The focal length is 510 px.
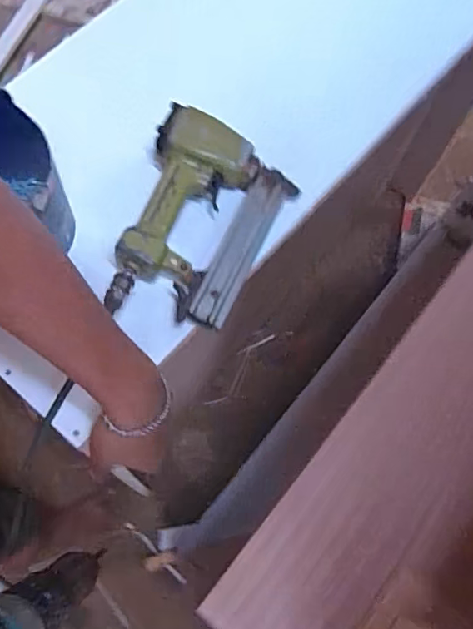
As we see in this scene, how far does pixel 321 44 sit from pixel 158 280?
107.4 centimetres

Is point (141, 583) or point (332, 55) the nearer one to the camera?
point (141, 583)

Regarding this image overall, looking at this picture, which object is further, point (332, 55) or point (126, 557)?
point (332, 55)

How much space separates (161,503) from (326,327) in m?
0.632

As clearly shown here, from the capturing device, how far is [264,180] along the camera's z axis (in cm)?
61.1

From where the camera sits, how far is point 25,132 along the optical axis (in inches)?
19.36

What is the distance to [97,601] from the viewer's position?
43.55 inches

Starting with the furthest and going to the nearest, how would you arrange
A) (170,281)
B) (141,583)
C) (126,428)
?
(141,583), (170,281), (126,428)

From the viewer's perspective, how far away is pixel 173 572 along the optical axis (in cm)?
114.3

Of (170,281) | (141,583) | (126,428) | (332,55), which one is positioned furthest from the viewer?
(332,55)

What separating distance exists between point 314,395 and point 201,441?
0.322 meters

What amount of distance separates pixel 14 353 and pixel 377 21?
42.80 inches

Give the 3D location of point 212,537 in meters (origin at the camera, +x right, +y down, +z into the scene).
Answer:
(-0.060, 0.538, 1.165)

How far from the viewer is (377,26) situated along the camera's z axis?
1.222 m

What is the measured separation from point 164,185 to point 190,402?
86.7 cm

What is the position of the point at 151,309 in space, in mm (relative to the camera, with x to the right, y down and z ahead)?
(-97, -2, 566)

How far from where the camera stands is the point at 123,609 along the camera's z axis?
1123 mm

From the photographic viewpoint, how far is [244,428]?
132.8cm

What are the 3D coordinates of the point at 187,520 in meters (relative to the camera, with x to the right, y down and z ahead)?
(-0.123, 0.510, 1.197)

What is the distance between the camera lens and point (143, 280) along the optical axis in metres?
0.568

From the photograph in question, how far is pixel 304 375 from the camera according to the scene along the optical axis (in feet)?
4.499

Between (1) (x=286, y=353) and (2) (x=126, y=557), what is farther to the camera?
(1) (x=286, y=353)

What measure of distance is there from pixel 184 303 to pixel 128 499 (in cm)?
86.2
